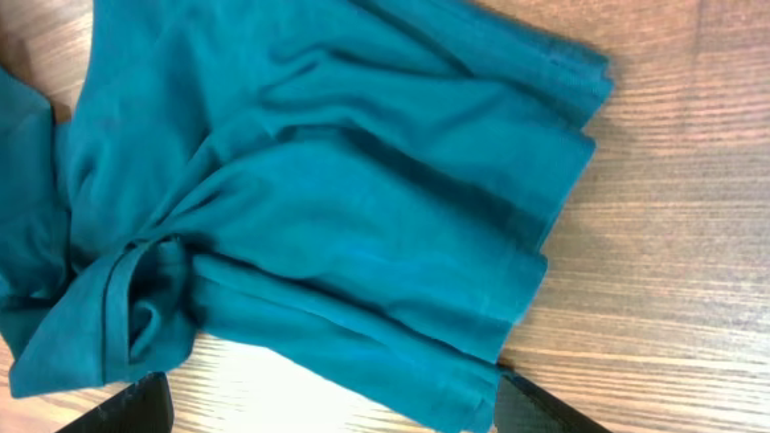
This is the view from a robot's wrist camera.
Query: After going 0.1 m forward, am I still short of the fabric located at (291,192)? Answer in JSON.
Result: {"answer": true}
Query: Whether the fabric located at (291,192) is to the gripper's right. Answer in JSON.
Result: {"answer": false}
